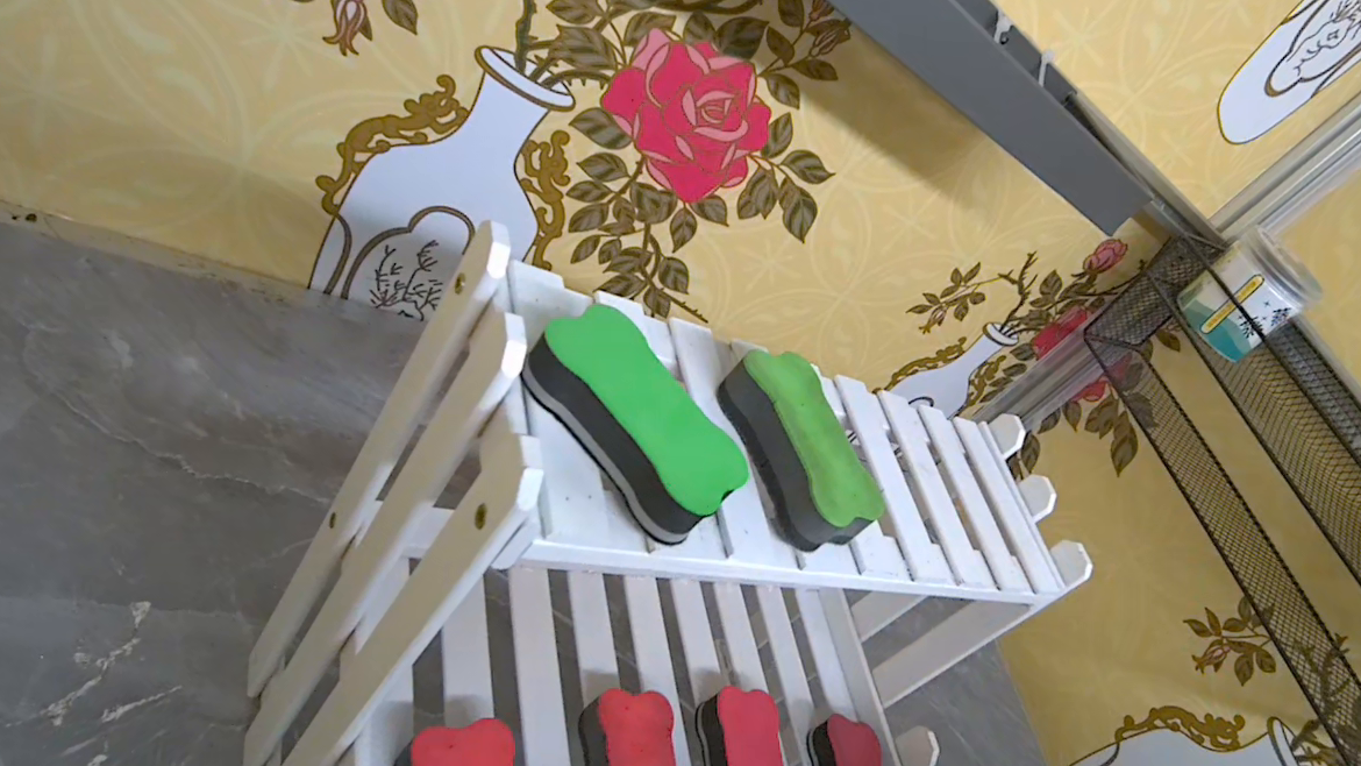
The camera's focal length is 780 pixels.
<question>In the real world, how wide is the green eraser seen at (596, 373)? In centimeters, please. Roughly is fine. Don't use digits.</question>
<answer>Three centimetres.</answer>
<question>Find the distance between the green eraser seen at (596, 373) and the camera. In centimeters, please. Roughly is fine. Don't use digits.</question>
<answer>Twenty-three centimetres.</answer>
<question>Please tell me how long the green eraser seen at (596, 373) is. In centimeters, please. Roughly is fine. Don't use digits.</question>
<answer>Seven centimetres.</answer>
